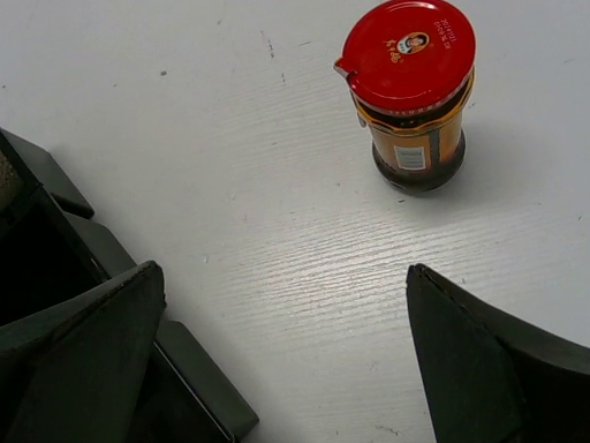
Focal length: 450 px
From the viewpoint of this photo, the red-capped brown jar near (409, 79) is 22 cm away.
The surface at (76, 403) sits 9 cm from the camera.
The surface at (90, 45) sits 49 cm from the camera.
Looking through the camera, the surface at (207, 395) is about 28 cm away.
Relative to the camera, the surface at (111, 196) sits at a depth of 42 cm.
